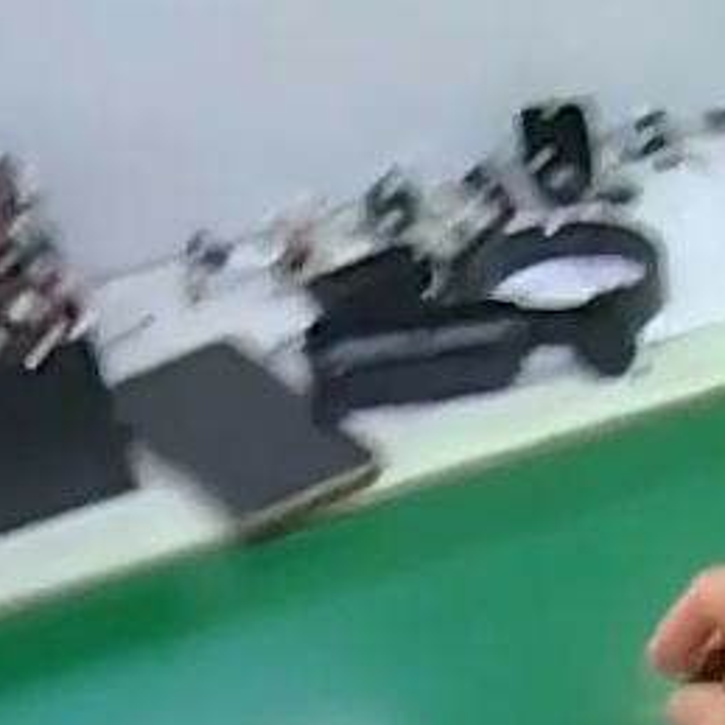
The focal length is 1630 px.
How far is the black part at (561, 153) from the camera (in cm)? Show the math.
Edge pixels: (556, 101), (556, 207)
Real size ~ 6.2 cm
Size in the image = 207 - 101 = 106 px
Distance from the camera = focal length * real size / size in the image = 1630 * 6.2 / 106 = 95.3 cm
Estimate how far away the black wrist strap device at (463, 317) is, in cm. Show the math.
Edge pixels: (304, 342), (666, 283)
Real size ~ 18.5 cm
Size in the image = sqrt((666 - 304)**2 + (342 - 283)**2) = 367 px
Distance from the camera = focal length * real size / size in the image = 1630 * 18.5 / 367 = 82.2 cm
